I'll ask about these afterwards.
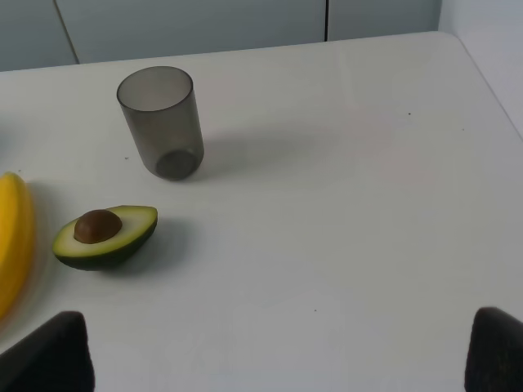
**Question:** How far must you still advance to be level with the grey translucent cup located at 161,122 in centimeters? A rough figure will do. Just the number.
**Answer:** 33

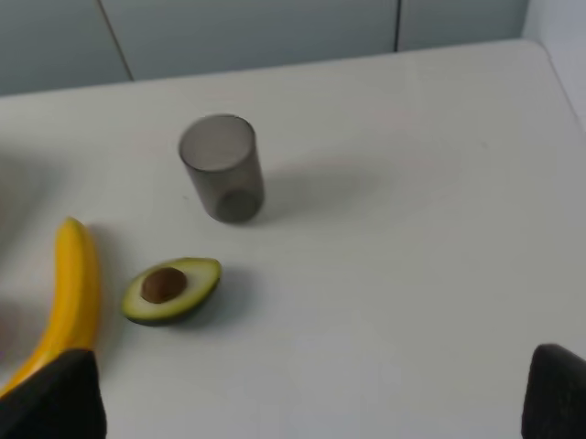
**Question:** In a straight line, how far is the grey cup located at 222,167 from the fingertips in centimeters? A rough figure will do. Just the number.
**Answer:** 40

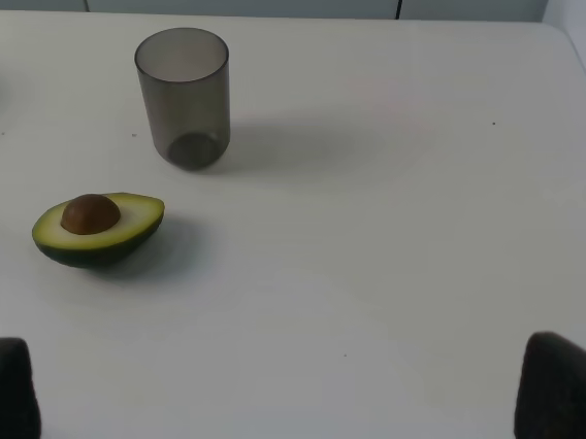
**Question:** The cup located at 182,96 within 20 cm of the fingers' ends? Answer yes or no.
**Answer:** No

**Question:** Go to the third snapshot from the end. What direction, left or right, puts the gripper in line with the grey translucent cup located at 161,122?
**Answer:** left

